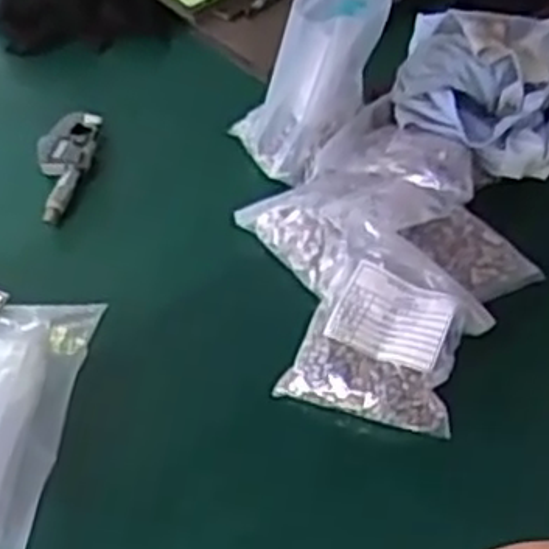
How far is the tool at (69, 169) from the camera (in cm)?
98.1
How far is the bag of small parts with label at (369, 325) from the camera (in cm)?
78.2
